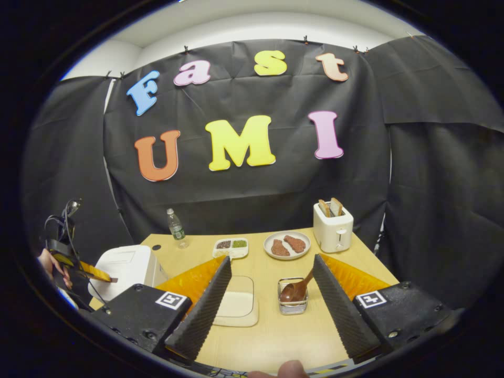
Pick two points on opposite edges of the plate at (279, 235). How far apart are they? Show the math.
Physical size ≈ 20.4 cm
Edges: (263, 245), (310, 245)
Apparent size = 310 − 263 = 47 px
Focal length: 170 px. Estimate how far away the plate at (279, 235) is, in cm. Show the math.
Distance = focal length × physical size / apparent size = 170 × 20.4 / 47 = 73.8 cm
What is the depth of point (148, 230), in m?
0.880
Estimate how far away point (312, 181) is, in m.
0.916
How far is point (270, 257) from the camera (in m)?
0.641
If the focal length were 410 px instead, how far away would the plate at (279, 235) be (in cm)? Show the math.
Distance = focal length × physical size / apparent size = 410 × 20.4 / 47 = 178.0 cm
